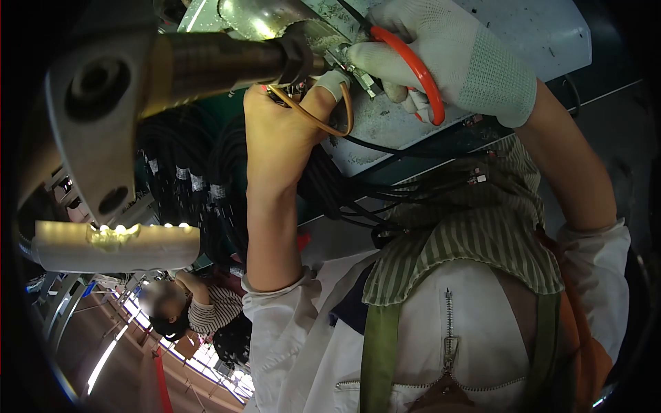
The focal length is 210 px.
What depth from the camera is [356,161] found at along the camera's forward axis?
0.704 feet

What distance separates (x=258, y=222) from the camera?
0.181 metres

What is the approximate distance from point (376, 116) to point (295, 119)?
87 millimetres

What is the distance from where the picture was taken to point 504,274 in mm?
116

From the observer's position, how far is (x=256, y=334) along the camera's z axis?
9.10 inches

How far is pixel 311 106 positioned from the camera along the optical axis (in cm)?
12.5

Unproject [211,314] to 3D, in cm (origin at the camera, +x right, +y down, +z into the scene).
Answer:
(-65.6, 52.8, 80.4)

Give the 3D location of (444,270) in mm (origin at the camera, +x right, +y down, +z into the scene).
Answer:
(80, 50, 150)

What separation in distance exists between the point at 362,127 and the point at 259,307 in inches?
10.21

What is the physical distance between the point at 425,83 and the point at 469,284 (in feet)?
0.477

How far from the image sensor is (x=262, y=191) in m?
0.159

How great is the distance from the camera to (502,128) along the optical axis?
15.0 centimetres

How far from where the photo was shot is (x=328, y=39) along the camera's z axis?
9.5 cm

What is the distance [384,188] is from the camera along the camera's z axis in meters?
0.240

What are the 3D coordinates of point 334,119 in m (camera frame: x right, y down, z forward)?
(-0.009, -0.088, 0.198)
